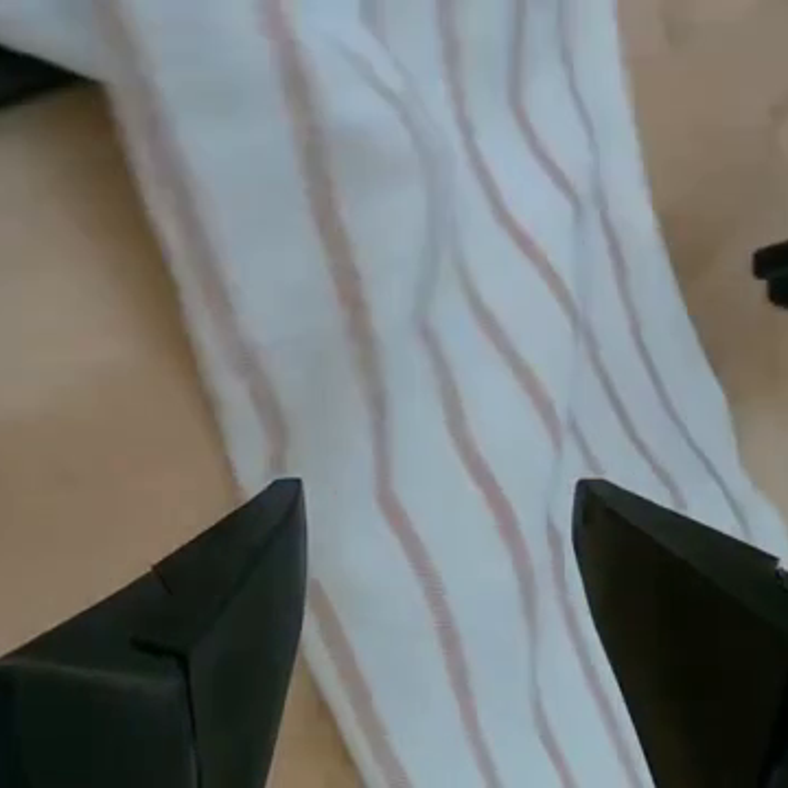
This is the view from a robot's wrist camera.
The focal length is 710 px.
Q: How far would the fingers have to move in a straight line to touch the striped cloth @ (436, 329)? Roughly is fine. Tell me briefly.
A: From the fingertips, the distance to the striped cloth @ (436, 329) comes to 124 millimetres.
